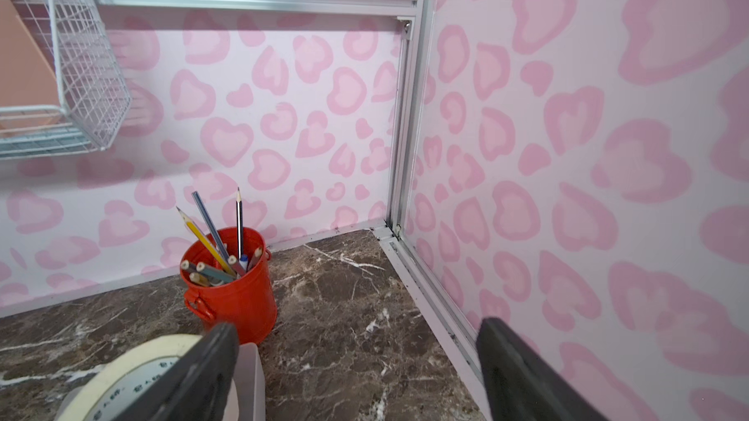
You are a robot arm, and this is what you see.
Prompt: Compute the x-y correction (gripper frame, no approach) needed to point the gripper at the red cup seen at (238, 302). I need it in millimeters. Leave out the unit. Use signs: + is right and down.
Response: (-130, 167)

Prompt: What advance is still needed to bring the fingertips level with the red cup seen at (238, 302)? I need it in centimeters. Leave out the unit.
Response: 16.0

